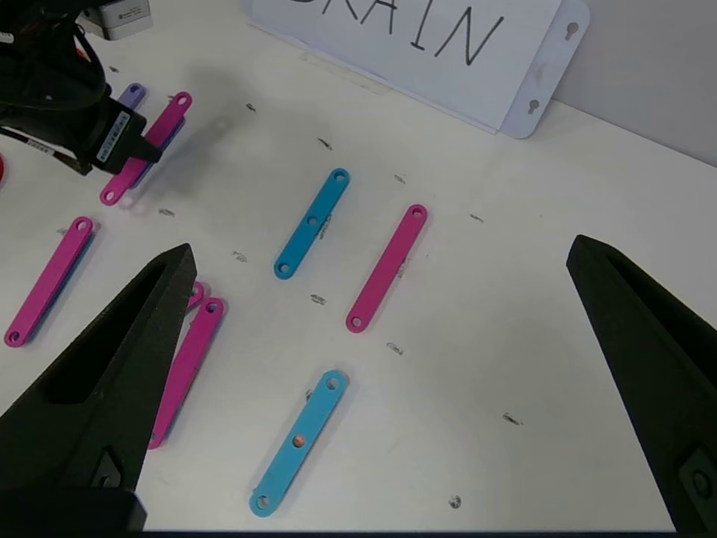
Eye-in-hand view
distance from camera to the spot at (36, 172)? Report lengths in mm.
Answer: 476 millimetres
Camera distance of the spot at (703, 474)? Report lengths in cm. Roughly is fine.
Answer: 8 centimetres
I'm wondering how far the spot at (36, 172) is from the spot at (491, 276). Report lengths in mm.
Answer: 452 millimetres
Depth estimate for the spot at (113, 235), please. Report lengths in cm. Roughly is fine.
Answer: 45 centimetres
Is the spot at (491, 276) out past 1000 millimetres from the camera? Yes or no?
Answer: no
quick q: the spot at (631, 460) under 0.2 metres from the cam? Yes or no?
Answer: no
